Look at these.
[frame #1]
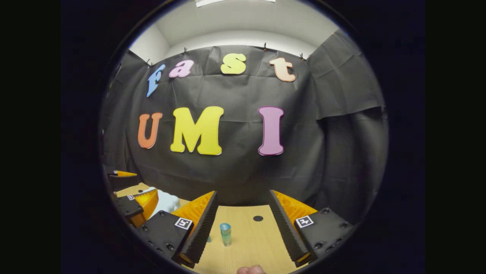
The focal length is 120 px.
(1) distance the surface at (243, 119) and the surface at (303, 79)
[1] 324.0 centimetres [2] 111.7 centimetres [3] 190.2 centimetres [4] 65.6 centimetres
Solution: 4
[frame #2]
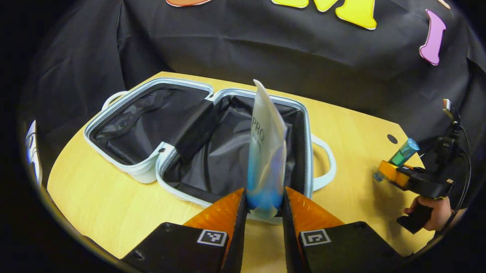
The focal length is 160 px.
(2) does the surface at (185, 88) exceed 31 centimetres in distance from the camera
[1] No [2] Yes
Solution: 2
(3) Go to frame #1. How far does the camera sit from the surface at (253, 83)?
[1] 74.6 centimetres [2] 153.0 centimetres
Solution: 1
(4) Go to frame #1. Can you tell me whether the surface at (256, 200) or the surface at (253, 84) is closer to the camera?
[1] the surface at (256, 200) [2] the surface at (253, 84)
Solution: 1
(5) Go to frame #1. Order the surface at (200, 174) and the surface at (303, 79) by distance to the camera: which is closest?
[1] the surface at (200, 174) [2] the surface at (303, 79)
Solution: 1
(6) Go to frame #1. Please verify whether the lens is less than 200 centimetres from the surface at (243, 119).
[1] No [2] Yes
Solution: 2
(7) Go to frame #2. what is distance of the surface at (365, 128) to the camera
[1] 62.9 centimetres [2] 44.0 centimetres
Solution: 2
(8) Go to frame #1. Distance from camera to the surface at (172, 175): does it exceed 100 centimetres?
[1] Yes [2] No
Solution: 2
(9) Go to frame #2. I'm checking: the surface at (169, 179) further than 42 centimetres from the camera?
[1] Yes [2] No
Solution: 2
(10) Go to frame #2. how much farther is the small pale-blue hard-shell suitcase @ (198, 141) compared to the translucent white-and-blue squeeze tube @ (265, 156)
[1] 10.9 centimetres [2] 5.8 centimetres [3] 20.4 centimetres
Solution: 3
